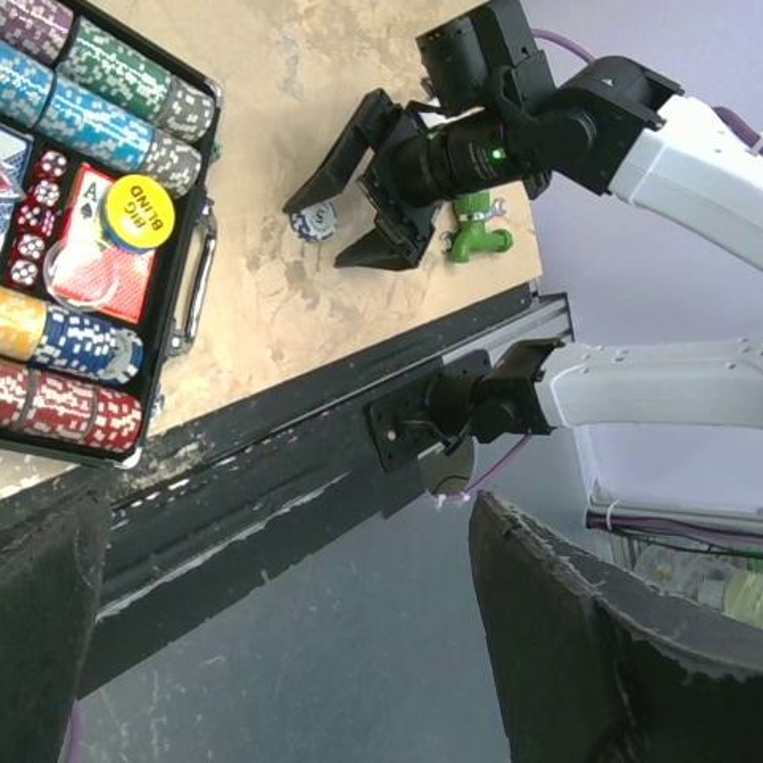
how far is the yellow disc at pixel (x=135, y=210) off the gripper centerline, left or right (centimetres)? 12.1 centimeters to the left.
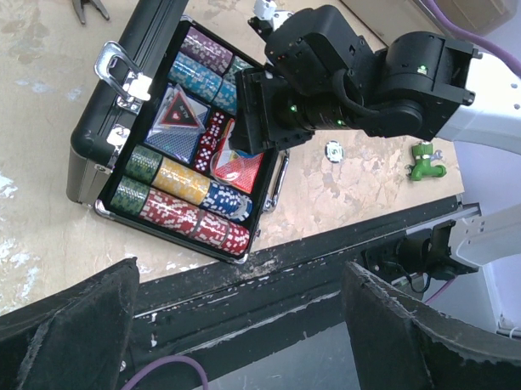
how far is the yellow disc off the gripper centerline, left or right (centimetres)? 9.3 centimeters to the left.
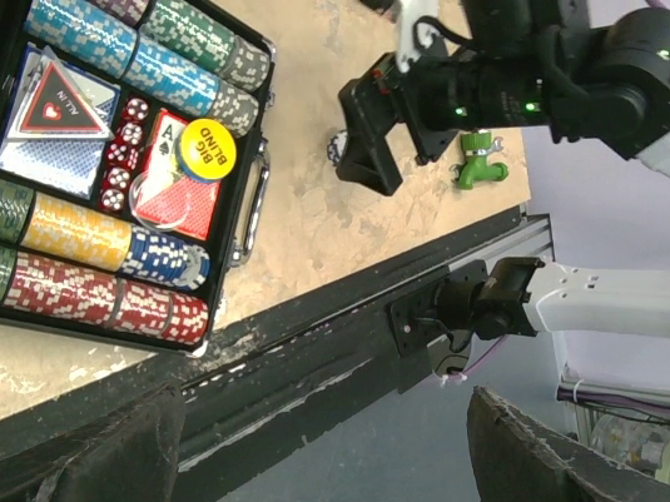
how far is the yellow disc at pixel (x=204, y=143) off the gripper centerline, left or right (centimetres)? 11.6 centimeters to the left.
